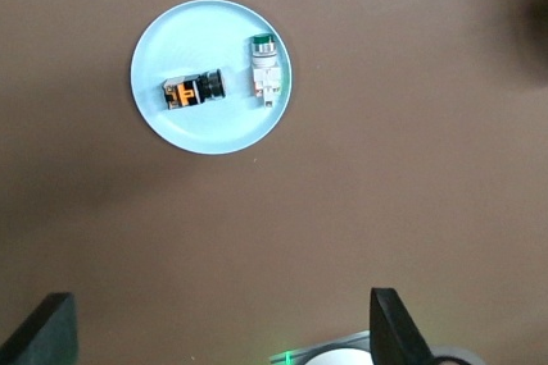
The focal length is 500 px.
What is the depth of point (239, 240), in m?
0.662
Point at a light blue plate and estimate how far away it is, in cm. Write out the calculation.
Pixel: (204, 36)
Opposite edges: (131, 76), (290, 76)
Size in pixels = 290 - 131 = 159 px
True size ≈ 18.4 cm
Distance = focal length × true size / size in pixels = 500 × 18.4 / 159 = 57.9 cm
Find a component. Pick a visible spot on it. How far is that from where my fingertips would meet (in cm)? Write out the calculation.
Where the fingertips would meet: pixel (227, 300), depth ≈ 16.4 cm
Component: pixel (184, 91), depth ≈ 56.8 cm
Ahead = object depth - fingertip depth = 56.8 - 16.4 = 40.4 cm
Right of the fingertips ≈ -7.4 cm
Down from the fingertips ≈ -8.6 cm
Straight-line distance = √(ahead² + right² + down²) = √(40.4² + (-7.4)² + (-8.6)²) = 42.0 cm
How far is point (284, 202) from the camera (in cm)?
64.6
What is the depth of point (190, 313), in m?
0.697
